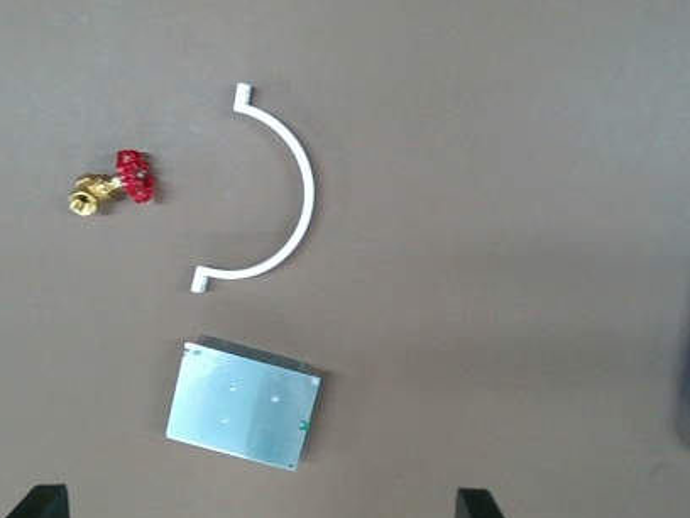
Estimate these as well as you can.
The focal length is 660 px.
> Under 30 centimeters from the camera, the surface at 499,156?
nope
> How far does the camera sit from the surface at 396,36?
60.3 centimeters
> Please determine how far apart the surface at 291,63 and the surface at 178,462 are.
41.2 centimeters
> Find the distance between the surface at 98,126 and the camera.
61.3 centimeters
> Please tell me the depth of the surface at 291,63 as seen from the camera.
60.6 centimeters
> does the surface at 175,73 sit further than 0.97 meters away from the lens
nope
